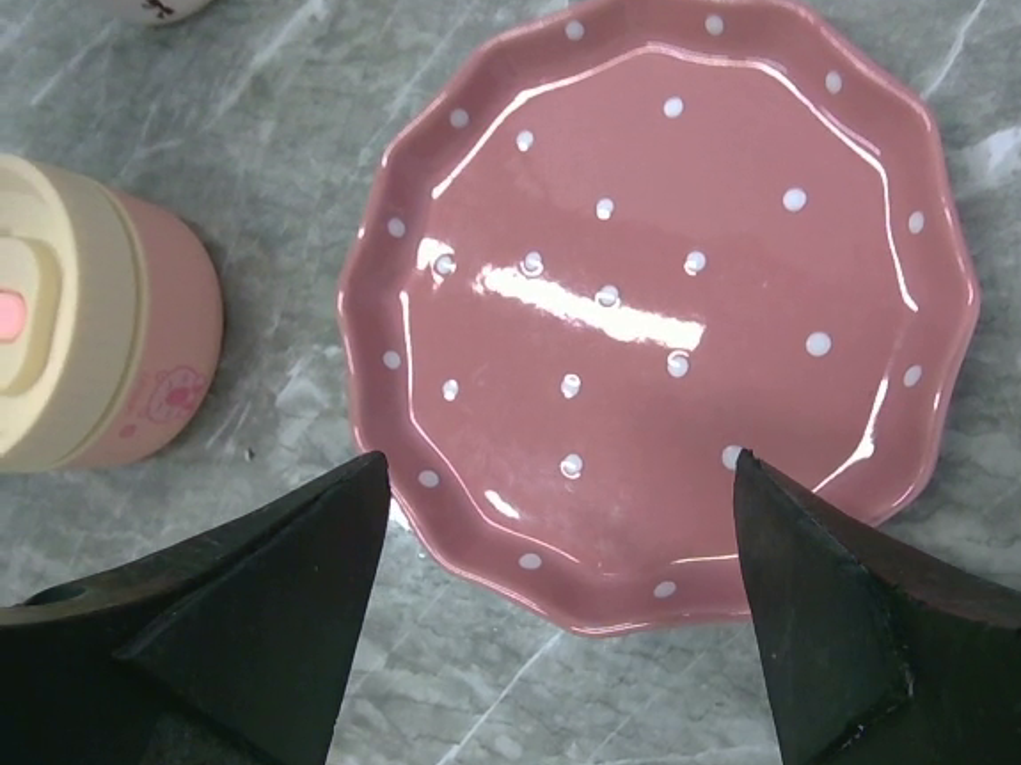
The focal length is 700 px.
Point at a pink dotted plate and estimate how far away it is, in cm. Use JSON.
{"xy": [657, 283], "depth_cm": 21.9}
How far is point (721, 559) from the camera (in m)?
0.205
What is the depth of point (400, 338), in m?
0.248
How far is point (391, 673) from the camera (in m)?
0.250
